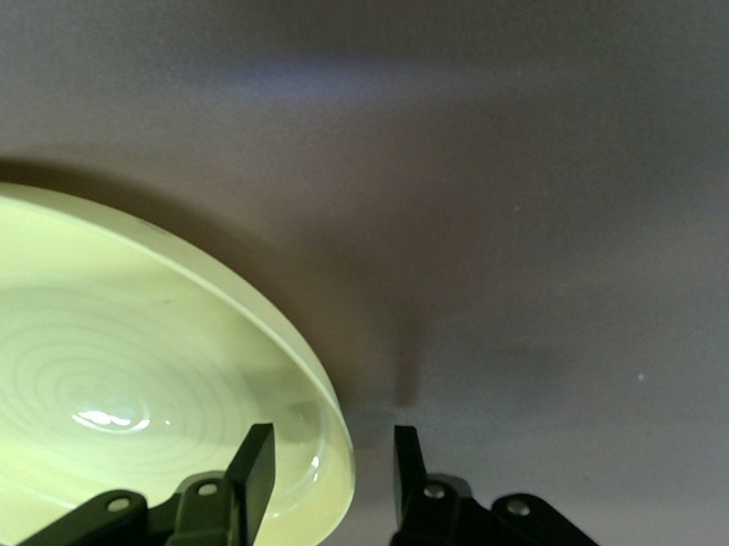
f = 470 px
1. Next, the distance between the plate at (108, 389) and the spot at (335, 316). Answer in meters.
0.086 meters.
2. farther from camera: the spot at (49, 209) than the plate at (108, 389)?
No.
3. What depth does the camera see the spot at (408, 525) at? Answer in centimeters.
9.8 centimeters.
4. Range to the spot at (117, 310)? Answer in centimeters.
13.8 centimeters.
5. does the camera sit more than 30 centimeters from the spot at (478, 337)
No.
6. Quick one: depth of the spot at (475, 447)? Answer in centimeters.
16.4 centimeters.
